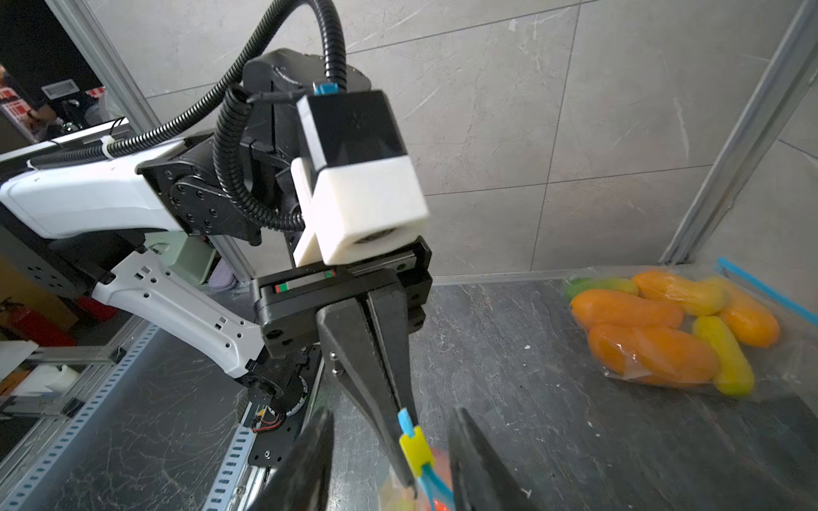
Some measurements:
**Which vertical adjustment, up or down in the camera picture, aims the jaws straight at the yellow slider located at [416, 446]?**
Down.

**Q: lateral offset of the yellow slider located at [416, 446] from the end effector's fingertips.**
Right: 0.008 m.

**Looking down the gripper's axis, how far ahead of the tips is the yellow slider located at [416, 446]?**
0.009 m.

